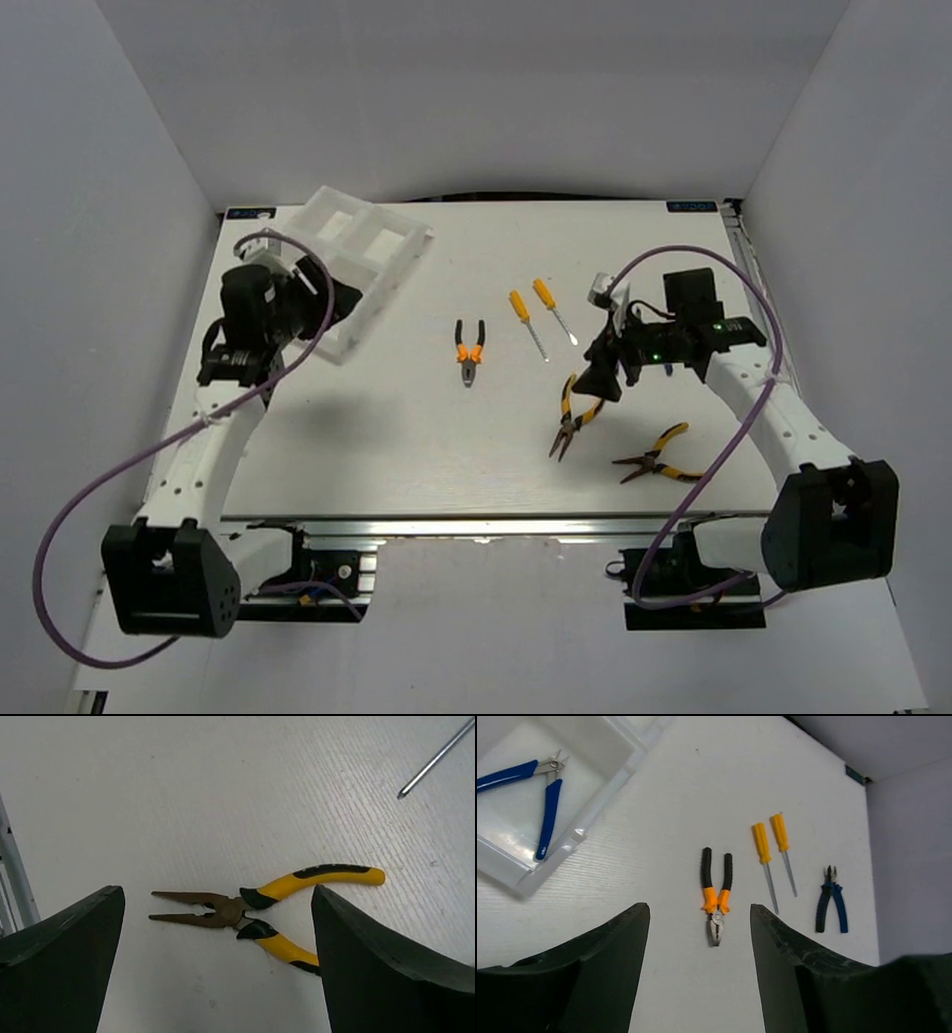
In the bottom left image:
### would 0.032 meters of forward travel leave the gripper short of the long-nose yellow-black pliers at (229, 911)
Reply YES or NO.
YES

